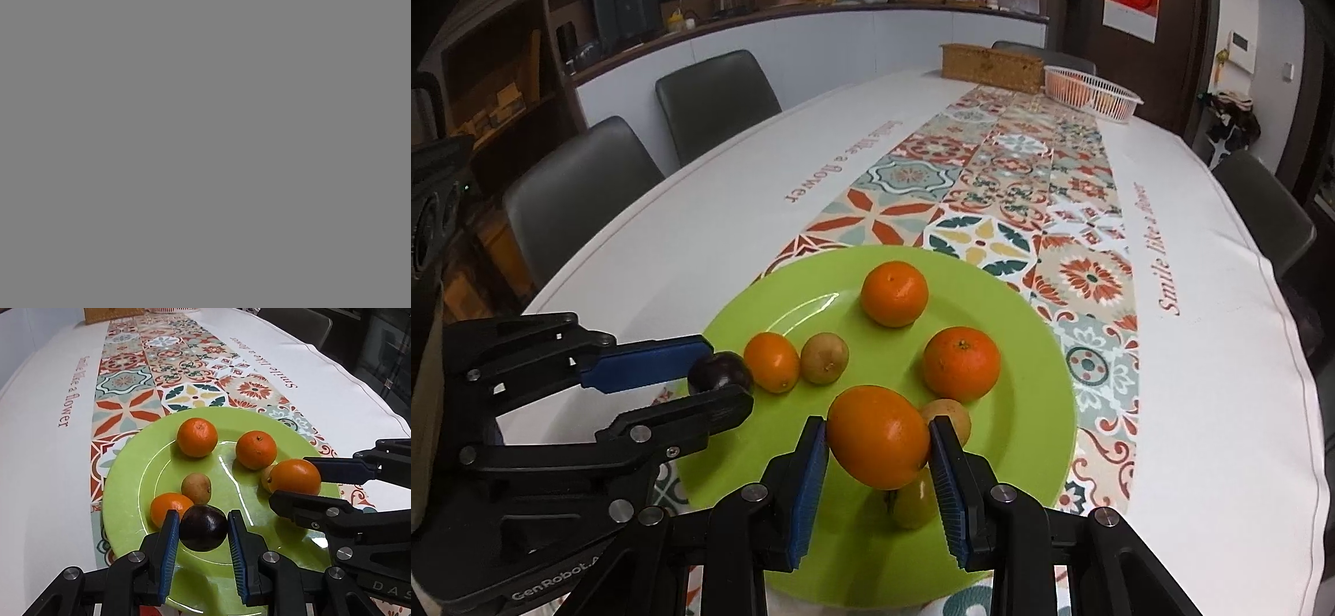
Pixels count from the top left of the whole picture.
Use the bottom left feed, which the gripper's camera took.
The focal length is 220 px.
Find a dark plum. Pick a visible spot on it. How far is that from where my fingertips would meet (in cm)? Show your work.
Where the fingertips would meet: pixel (202, 517), depth ≈ 13.1 cm
Dark plum: pixel (204, 528), depth ≈ 11.2 cm
Ahead = object depth − fingertip depth = 11.2 − 13.1 = -1.9 cm
Right of the fingertips ≈ 0.0 cm
Down from the fingertips ≈ 0.1 cm
Straight-line distance = √(ahead² + right² + down²) = √((-1.9)² + 0.0² + 0.1²) = 1.9 cm
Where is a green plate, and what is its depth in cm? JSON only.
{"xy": [123, 475], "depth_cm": 19.2}
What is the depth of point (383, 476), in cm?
11.0
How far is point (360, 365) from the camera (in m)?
1.095
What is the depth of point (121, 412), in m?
0.285
